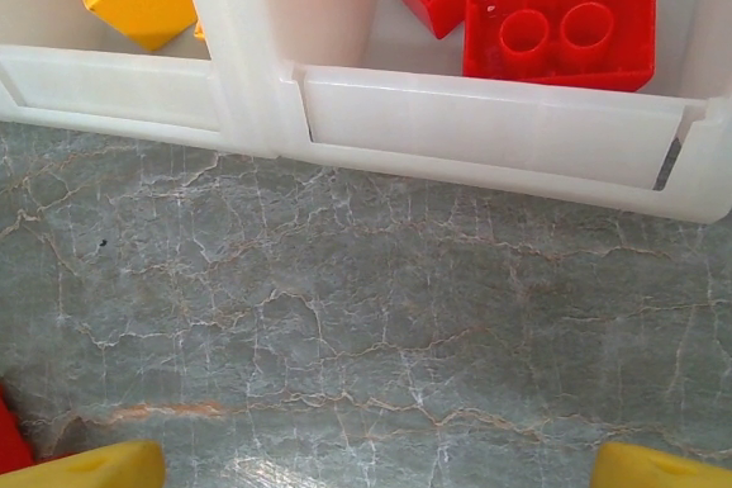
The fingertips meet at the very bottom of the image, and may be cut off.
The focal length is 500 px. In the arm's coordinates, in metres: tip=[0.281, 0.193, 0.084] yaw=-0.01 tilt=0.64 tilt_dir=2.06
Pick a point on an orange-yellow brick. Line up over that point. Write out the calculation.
Orange-yellow brick: pixel (151, 12)
Going straight down, the gripper lands at: (450, 411)
Offset right in the image: about -0.102 m
Offset up in the image: about 0.141 m
Image right, in the arm's axes = (cos(yaw), sin(yaw)) = (cos(-0.01), sin(-0.01)) = (1.000, -0.010)
Image up, in the arm's axes = (-sin(yaw), cos(yaw)) = (0.010, 1.000)
Move = offset right * image right + offset up * image up = -0.102 * (1.000, -0.010) + 0.141 * (0.010, 1.000) = (-0.101, 0.142) m
Target = tip + move = (0.281, 0.193) + (-0.101, 0.142) = (0.180, 0.335) m
Length of the move = sqrt((-0.101)^2 + 0.142^2) = 0.174 m
Lined up before moving (within 0.02 m)? 0.174 >= 0.02, so no
